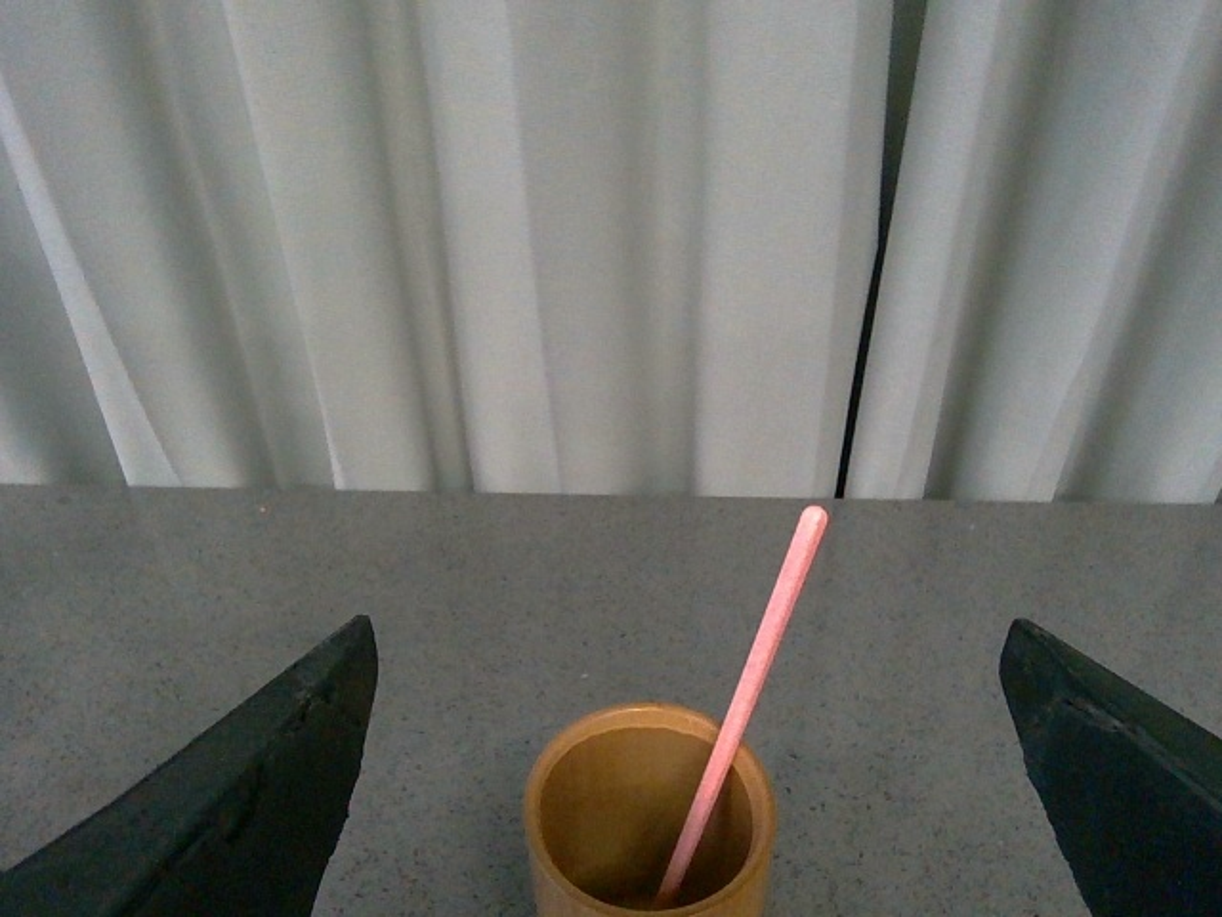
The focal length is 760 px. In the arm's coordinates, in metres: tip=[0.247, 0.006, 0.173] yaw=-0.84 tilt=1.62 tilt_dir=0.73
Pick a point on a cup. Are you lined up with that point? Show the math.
Cup: pixel (613, 782)
Where the gripper would land if lowered straight down: below the picture
Error right in the picture ~ -0.013 m
Error up in the picture ~ 0.127 m
Picture right, in the arm's axes = (cos(yaw), sin(yaw)) = (cos(-0.84), sin(-0.84)) = (0.667, -0.745)
Picture up, in the arm's axes = (-sin(yaw), cos(yaw)) = (0.745, 0.667)
Move = error right * picture right + error up * picture up = -0.013 * (0.667, -0.745) + 0.127 * (0.745, 0.667) = (0.086, 0.094) m
Target = tip + move = (0.247, 0.006) + (0.086, 0.094) = (0.333, 0.100) m
Distance to move = sqrt(0.086**2 + 0.094**2) = 0.127 m
Lined up (within 0.02 m)? 0.127 >= 0.02, so no
